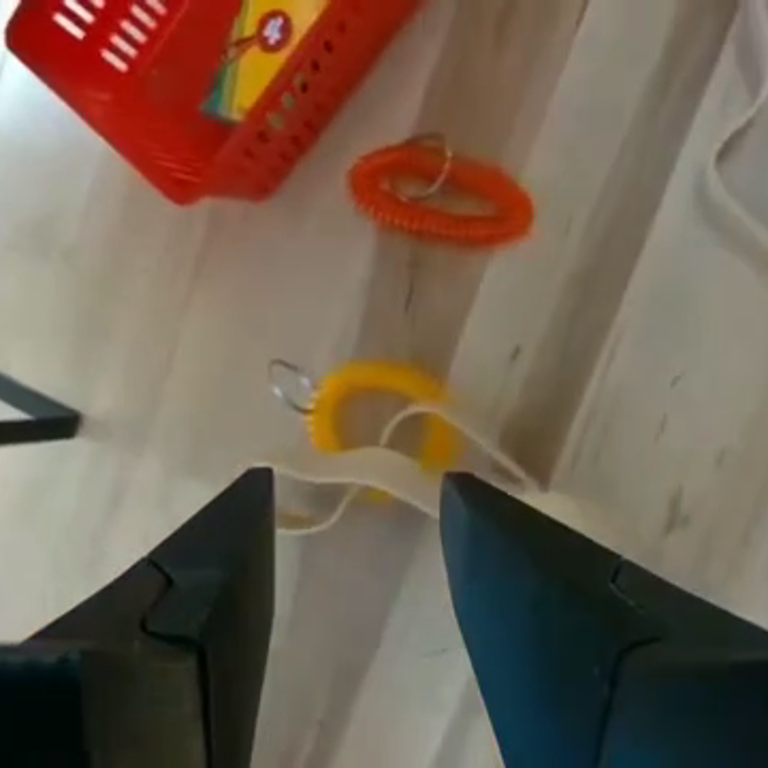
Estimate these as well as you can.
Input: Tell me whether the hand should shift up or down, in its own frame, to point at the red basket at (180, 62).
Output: Up.
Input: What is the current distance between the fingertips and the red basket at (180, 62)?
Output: 24.5 cm.
